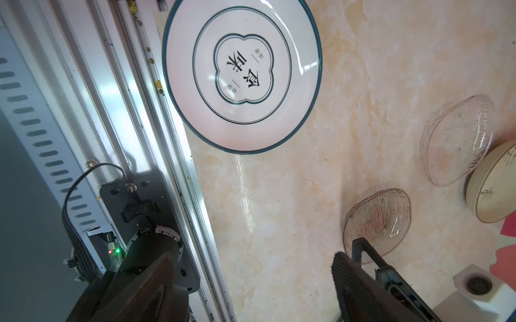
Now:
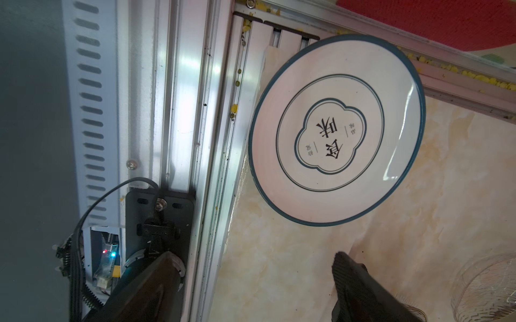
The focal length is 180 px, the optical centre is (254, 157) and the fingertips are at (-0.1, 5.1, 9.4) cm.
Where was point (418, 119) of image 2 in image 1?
[307, 18]
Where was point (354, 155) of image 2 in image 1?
[272, 76]
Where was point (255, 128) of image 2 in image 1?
[172, 88]
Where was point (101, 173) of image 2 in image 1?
[71, 184]
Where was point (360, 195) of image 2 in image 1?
[295, 107]
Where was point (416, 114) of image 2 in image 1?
[304, 14]
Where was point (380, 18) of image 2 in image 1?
out of view
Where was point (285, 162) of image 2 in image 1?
[216, 108]
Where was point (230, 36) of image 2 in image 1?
[122, 21]
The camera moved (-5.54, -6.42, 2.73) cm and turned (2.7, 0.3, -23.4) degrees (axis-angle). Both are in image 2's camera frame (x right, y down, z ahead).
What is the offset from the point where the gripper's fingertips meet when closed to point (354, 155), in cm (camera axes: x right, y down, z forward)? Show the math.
Same point in image 1: (272, 76)
Lens distortion: small, but non-square pixels can throw off triangulation
Depth ≈ 20.0 cm
Right of the camera = (x - centre x) × depth / focal length = (354 - 254) × 20.0 / 180 = 11.1 cm
Down from the camera = (y - centre y) × depth / focal length = (155 - 157) × 20.0 / 180 = -0.2 cm
Offset = (right, down, depth) - fingertips = (11.1, -0.2, 20.0) - (-0.1, 5.1, 9.4) = (11.2, -5.3, 10.6) cm
Between the fingers? no
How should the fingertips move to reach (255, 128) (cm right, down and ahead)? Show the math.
Same point in image 1: (172, 88)
Lens distortion: small
With the camera's turn undone = (172, 88) rotated by (-2.7, -0.3, 23.4) degrees = (204, 71)
Shift in y = 71 - 128 = -57 px
Pixels from centre = 71 - 157 = -86 px
Depth = (focal length × move down - pixels from centre × move ahead) / shift = (180 × (-6.42) - (-86) × 2.73) / (-57) = (-1155.6 - (-234.78)) / (-57) = -920.82 / (-57) = 16.2 cm
Right of the camera ≈ 0.1 cm
Down from the camera ≈ -2.4 cm
Offset = (right, down, depth) - fingertips = (0.1, -2.4, 16.2) - (-0.1, 5.1, 9.4) = (0.2, -7.5, 6.8) cm
Between the fingers? no
